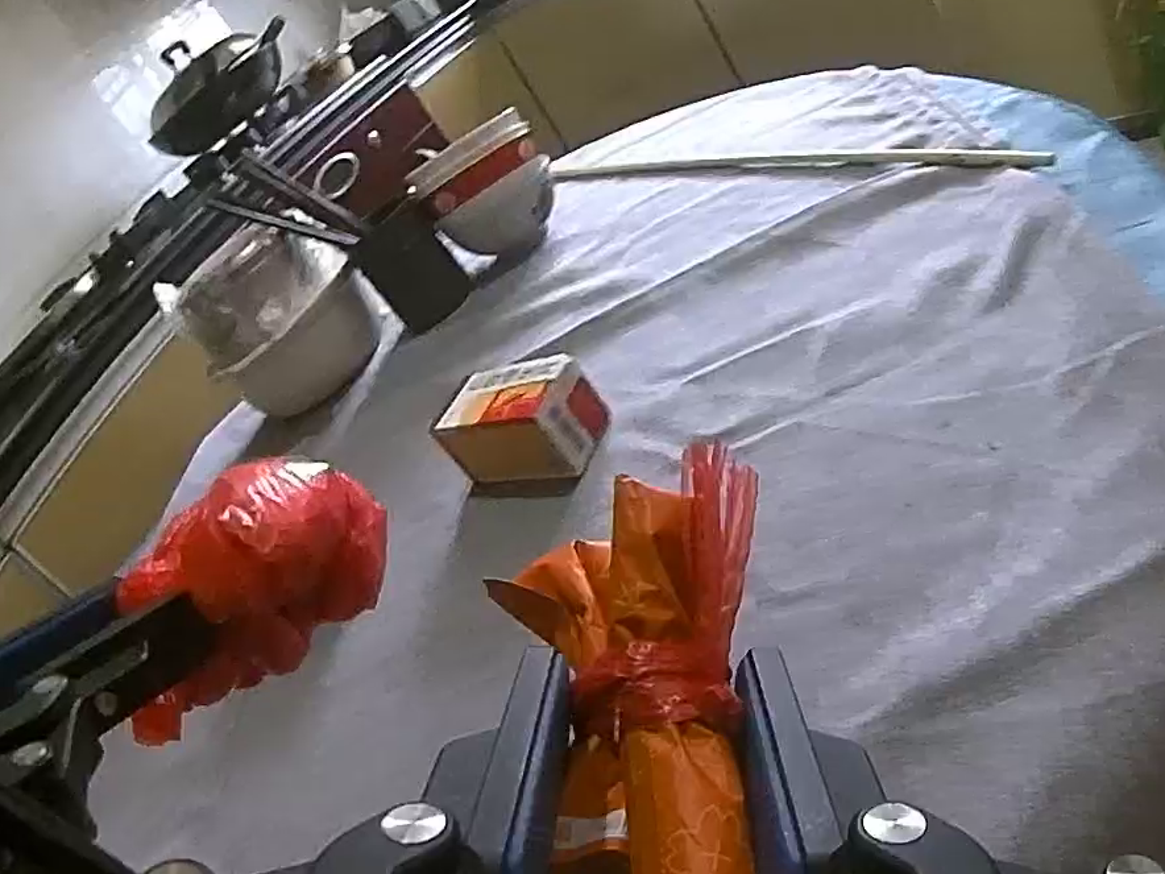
The vertical direction in the picture that takes the orange box near x=537, y=415 to the orange wrapper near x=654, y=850 is down.
toward the orange box near x=537, y=415, the camera-relative depth direction for the orange wrapper: farther
